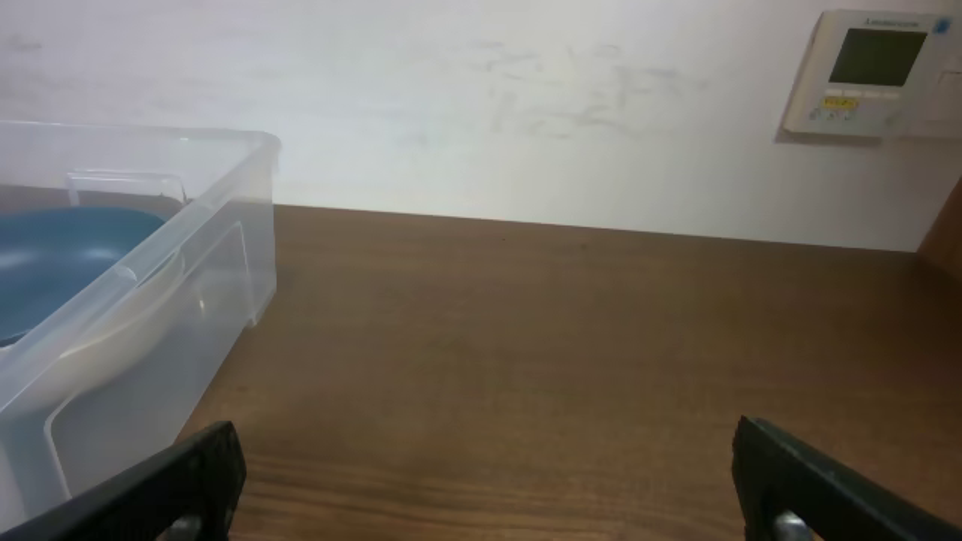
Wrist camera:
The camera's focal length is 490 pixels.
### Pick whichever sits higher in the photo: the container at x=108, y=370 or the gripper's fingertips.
the container at x=108, y=370

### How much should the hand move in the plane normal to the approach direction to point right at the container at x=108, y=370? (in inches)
left: 6.6 in; down: 2.5 in

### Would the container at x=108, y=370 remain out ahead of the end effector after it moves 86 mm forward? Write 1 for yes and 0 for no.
1

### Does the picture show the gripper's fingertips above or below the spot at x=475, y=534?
above

